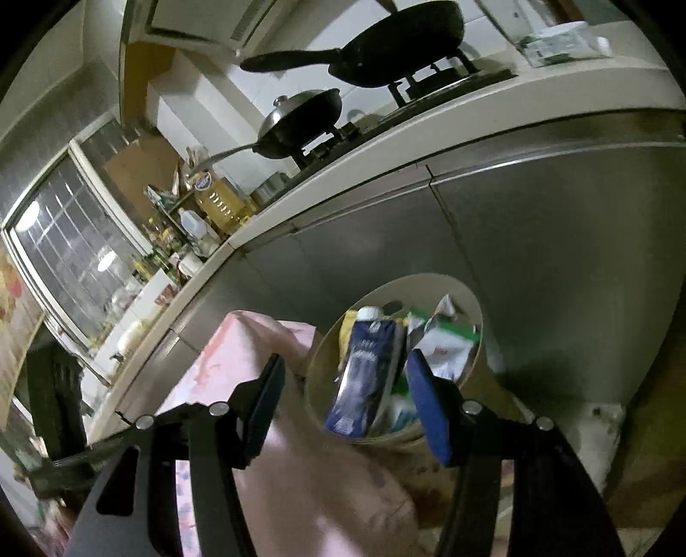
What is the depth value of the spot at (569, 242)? approximately 22.9 cm
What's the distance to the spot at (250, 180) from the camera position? approximately 113.3 cm
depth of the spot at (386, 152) approximately 29.2 cm
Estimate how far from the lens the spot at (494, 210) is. approximately 27.3 cm
